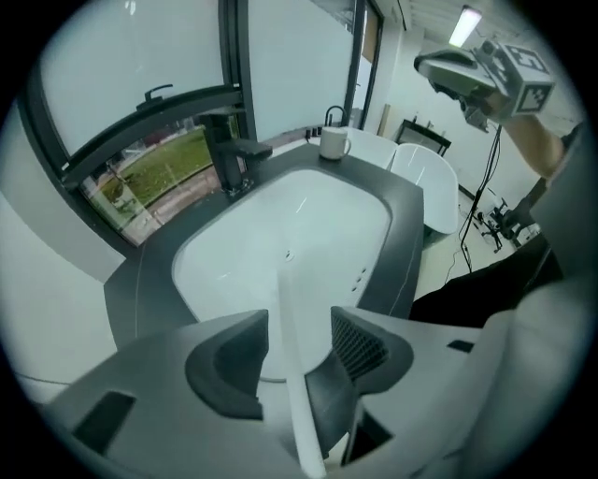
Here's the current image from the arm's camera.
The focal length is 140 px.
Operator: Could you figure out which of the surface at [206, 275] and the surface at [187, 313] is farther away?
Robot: The surface at [206, 275]
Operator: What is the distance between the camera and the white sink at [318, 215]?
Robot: 0.327 m
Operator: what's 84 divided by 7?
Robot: 12
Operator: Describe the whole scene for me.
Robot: A gripper holds a long white object over a large white basin set in a dark countertop. A light-coloured mug sits on the far edge of the counter, with dark-framed windows behind it and more white basins beyond. On the right, a person's arm is next to a device carrying a cube with black-and-white markers.
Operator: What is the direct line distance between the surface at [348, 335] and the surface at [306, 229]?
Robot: 0.235 m
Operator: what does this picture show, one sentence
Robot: A fisheye view of a two-jaw gripper holding a long white item above a white sink in a dark counter near some windows.
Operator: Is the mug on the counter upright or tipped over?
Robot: upright
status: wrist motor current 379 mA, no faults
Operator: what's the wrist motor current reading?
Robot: 379 mA
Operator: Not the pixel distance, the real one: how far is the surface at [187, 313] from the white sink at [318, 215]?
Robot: 0.330 m
